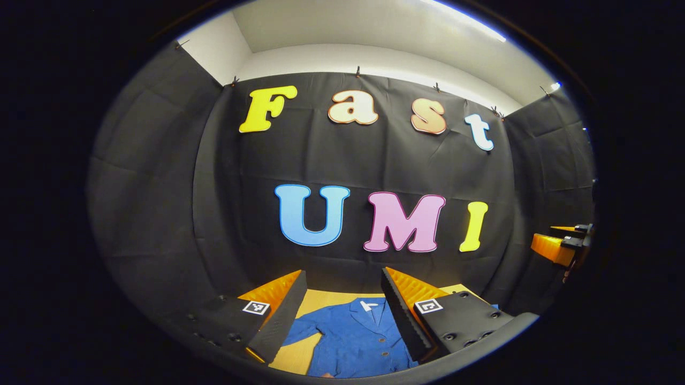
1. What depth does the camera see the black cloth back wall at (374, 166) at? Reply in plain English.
Roughly 70.9cm from the viewpoint.
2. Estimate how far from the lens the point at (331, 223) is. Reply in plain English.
It's 73.3cm away.
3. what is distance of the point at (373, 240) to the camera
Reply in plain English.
Estimated at 72.6cm.
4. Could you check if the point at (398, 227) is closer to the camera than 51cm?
No
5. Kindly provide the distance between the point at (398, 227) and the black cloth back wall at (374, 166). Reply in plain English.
My estimate is 32.4cm.
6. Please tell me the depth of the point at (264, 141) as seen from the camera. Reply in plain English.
It's 72.1cm away.
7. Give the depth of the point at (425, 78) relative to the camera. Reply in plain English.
Approximately 67.9cm.
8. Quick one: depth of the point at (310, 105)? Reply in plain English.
Its depth is about 70.6cm.
